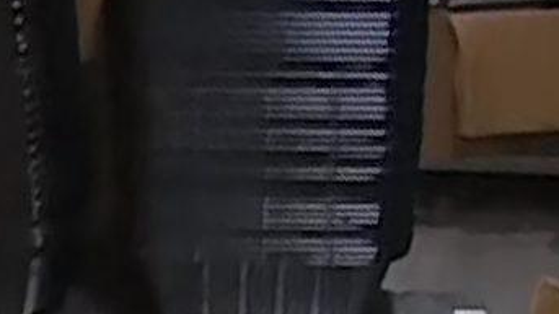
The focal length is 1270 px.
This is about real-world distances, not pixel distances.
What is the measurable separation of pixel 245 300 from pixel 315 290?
45 millimetres

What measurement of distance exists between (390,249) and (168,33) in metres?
0.191

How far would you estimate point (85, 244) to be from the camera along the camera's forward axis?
804 millimetres

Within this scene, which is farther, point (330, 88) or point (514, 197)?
point (514, 197)

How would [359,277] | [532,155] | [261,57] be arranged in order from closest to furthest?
[261,57]
[359,277]
[532,155]

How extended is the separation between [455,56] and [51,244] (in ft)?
6.487

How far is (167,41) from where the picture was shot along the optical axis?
28.03 inches

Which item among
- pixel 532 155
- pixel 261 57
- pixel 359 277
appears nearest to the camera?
pixel 261 57

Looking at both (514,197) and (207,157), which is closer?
(207,157)

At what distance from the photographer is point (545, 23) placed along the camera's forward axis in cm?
243.7

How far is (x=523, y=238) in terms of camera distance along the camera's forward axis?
2576 mm

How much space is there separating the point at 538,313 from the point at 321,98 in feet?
2.769

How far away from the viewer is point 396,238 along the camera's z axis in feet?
2.529

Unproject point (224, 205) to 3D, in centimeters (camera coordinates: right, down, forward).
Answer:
(-3.3, 2.9, 75.8)

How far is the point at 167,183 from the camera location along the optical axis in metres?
0.751

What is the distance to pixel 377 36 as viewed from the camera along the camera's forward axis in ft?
2.363

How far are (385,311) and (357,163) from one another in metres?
0.130

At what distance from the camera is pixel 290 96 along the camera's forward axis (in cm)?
72.0

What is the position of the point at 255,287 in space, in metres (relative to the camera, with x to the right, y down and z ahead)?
(-0.015, 0.082, 0.798)

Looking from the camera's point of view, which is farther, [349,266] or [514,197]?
[514,197]

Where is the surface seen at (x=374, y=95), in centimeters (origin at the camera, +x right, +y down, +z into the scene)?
(5.4, -3.5, 73.4)

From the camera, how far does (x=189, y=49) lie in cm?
71.3

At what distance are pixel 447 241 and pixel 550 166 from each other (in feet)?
1.141
